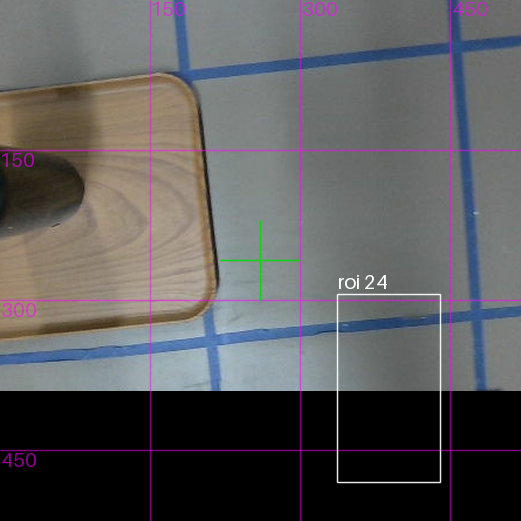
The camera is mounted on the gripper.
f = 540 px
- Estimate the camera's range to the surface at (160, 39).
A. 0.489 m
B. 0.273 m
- A.
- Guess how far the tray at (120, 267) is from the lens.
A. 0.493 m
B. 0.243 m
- A.
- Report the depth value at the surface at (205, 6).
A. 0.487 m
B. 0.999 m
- A.
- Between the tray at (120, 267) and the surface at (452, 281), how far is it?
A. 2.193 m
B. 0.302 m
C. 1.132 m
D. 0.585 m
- B.
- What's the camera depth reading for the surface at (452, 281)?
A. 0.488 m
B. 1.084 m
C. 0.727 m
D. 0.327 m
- A.
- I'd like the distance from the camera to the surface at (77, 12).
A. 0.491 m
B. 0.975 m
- A.
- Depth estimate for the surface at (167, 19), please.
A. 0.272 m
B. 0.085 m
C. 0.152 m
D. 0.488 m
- D.
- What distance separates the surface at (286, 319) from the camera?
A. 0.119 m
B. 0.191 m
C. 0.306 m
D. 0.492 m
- D.
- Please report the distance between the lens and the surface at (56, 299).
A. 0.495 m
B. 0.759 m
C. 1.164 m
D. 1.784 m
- A.
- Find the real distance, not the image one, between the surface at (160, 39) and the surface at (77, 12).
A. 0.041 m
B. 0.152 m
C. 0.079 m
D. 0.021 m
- C.
